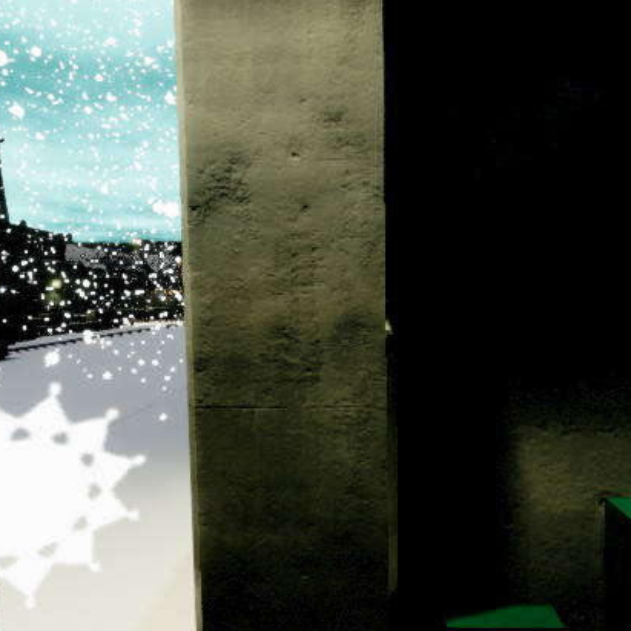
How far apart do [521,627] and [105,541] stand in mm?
5298

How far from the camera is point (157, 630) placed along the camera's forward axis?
435 cm

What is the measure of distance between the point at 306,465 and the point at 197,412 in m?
0.57

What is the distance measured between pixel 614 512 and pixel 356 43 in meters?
2.51

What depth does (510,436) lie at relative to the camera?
7.90 feet

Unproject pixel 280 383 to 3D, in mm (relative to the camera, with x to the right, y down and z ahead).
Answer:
(-160, 320, 2300)

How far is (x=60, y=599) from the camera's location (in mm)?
4894

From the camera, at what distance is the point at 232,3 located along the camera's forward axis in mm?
2254

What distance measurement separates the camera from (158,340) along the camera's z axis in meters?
38.6

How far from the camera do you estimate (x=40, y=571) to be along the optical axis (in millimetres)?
271

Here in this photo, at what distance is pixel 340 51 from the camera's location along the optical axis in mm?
2213

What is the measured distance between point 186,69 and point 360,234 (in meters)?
1.07

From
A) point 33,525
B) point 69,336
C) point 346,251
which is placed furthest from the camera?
point 69,336

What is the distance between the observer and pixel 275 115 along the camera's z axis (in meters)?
2.25

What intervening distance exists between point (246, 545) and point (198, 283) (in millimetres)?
1266

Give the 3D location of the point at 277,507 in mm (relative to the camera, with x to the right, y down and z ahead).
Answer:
(-178, 915, 2325)

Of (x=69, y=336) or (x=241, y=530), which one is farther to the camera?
(x=69, y=336)

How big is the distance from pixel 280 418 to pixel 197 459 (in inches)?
17.5

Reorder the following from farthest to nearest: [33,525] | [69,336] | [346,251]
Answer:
[69,336]
[346,251]
[33,525]

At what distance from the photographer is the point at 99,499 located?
0.28 metres

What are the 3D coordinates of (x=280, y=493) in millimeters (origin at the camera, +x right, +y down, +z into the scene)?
(-163, 847, 2320)

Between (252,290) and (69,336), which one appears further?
(69,336)
